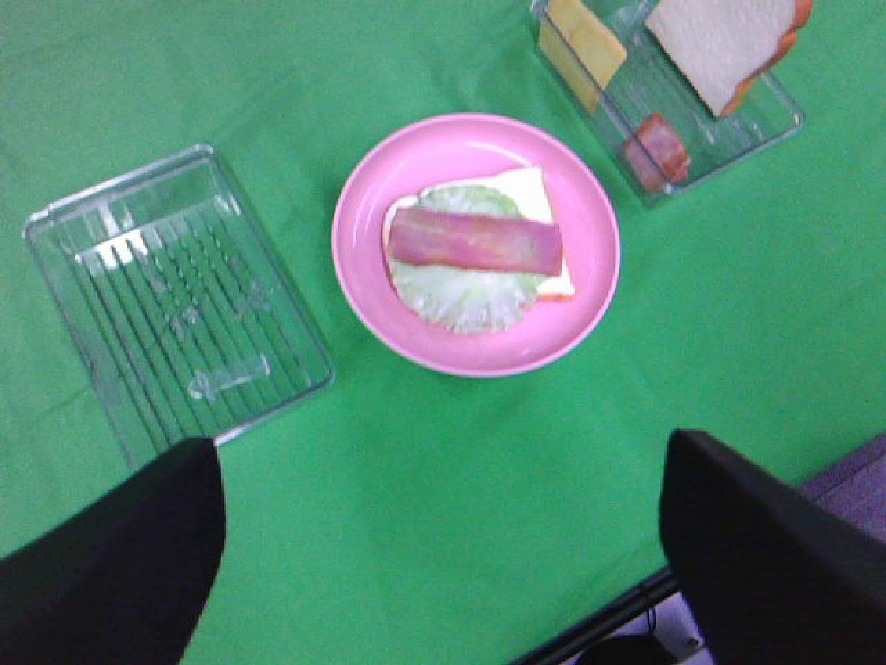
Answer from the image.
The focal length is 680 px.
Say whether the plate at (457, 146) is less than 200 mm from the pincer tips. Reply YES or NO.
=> NO
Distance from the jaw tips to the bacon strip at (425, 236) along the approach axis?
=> Around 378 mm
